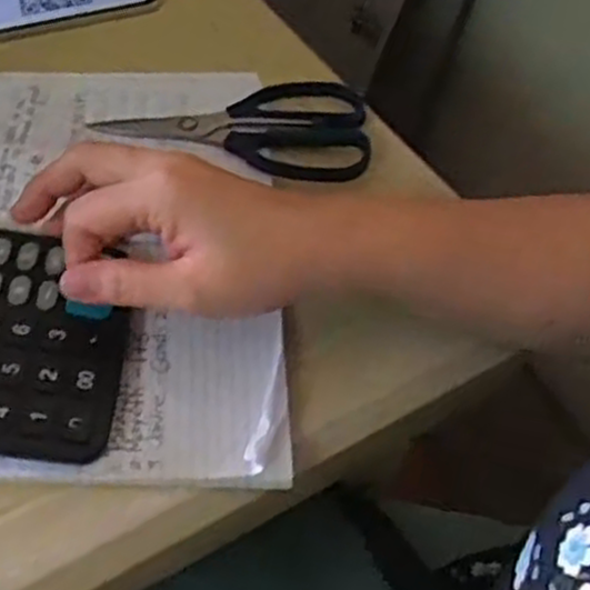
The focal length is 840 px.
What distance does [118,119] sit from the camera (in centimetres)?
50.0

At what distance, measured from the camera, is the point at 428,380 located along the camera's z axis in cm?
43.0

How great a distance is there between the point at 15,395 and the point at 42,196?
0.095 meters

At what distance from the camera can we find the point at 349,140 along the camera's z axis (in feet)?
1.661

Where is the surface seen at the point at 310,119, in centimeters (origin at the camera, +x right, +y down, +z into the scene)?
(1.0, -10.7, 51.2)

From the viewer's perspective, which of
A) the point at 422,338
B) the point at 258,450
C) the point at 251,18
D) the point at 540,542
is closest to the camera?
the point at 540,542

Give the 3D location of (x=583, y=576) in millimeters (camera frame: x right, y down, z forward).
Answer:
(95, 92, 305)

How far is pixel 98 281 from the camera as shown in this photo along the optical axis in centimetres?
36.6

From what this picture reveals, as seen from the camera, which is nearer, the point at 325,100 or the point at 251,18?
the point at 325,100

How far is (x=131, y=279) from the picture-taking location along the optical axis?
364 millimetres

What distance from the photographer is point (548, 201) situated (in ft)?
1.445

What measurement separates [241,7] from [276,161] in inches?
6.20

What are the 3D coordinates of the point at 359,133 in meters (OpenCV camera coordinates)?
(0.039, -0.097, 0.508)

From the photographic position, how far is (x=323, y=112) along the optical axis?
517mm

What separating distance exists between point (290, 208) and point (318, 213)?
0.015 meters

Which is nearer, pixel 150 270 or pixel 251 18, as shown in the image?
pixel 150 270

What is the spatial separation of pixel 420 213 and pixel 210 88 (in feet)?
0.606

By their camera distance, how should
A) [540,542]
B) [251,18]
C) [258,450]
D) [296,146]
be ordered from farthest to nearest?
[251,18], [296,146], [258,450], [540,542]

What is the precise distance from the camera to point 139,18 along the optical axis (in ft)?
1.839

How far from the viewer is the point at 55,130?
0.479 m

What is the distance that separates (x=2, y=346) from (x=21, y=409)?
3.3 cm

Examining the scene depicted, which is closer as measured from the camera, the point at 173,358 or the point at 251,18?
the point at 173,358
